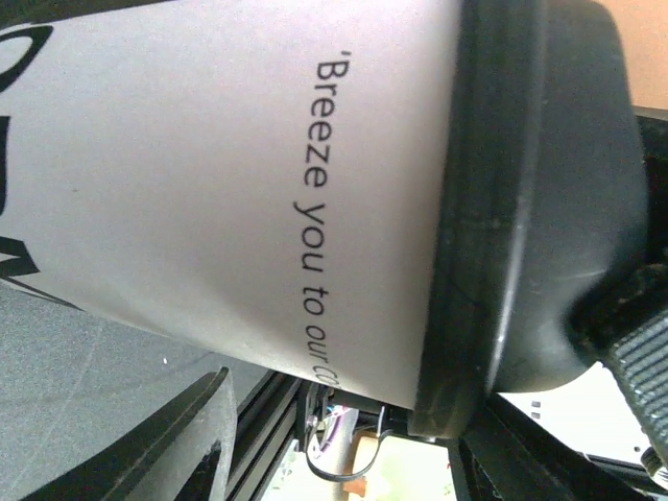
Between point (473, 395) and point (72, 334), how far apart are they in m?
0.121

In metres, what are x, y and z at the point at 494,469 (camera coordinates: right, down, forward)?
(0.026, 0.035, 0.066)

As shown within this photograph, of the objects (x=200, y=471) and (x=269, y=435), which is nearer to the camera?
(x=200, y=471)

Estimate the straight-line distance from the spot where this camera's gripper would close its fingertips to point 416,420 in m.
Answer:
0.026

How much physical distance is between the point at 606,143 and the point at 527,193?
1.4 centimetres

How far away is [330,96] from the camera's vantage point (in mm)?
55

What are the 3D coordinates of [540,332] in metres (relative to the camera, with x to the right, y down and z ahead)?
(0.030, 0.012, 0.060)

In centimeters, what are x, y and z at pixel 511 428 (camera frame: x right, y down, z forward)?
(2.8, 2.8, 6.4)

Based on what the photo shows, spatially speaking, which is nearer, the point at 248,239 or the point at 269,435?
the point at 248,239

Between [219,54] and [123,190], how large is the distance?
2.7 cm

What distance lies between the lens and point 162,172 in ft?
0.211

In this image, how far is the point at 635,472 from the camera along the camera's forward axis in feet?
1.153

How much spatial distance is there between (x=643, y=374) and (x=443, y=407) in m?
0.031

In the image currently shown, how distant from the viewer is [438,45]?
0.052 metres

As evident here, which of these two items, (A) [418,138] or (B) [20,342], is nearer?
(A) [418,138]

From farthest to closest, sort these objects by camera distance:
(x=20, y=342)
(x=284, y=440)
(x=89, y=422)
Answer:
(x=284, y=440), (x=89, y=422), (x=20, y=342)

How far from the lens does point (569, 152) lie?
50 mm

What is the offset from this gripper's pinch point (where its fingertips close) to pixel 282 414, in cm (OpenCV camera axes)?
(-4.6, 10.5, 25.5)

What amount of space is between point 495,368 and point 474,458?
2.5 centimetres

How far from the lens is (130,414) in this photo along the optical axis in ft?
0.519

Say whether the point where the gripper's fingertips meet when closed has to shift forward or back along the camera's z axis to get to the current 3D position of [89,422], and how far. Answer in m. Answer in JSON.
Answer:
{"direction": "forward", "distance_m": 0.042}

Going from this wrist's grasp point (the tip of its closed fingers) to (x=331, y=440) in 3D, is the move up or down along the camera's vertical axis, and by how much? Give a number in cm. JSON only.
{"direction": "down", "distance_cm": 21.7}

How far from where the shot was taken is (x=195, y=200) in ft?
0.208

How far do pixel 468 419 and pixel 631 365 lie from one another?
1.05 inches

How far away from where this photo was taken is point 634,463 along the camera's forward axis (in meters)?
0.354

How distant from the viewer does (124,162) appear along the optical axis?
66 mm

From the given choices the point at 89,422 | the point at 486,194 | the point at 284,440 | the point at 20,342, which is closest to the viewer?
the point at 486,194
